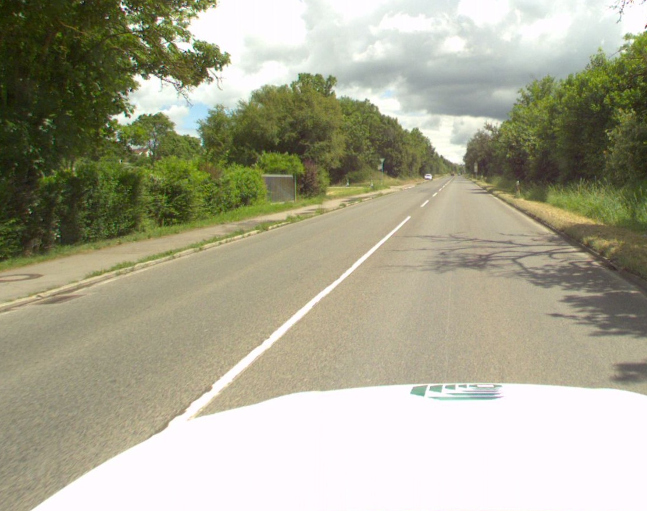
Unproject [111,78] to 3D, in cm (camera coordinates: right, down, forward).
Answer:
(-483, -419, 1431)

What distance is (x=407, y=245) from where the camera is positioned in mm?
12109

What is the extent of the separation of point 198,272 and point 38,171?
6.37 meters

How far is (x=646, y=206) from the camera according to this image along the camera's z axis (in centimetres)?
1512

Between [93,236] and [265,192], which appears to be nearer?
[93,236]

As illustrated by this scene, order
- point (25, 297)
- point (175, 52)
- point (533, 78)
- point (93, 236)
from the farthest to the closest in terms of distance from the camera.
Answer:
point (533, 78) → point (175, 52) → point (93, 236) → point (25, 297)

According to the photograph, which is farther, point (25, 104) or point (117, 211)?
point (117, 211)

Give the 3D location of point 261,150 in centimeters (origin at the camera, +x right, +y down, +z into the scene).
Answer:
(-379, -700, 3877)

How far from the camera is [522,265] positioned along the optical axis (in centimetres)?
893

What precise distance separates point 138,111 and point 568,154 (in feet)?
77.3

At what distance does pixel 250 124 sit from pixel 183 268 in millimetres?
28827

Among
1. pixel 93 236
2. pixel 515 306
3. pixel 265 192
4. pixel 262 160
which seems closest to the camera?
pixel 515 306

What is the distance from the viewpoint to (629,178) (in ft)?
68.7

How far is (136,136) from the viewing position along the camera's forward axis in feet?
99.6

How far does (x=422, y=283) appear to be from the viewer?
7976 millimetres

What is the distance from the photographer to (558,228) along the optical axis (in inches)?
528

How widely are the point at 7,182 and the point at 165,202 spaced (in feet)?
23.0

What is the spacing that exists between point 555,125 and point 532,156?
420cm

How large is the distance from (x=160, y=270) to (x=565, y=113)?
81.3 ft

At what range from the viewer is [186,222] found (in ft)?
70.8

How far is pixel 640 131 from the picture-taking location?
20.2 meters

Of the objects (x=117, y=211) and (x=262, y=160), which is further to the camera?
(x=262, y=160)

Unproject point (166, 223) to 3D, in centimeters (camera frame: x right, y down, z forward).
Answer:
(-496, -117, 2051)
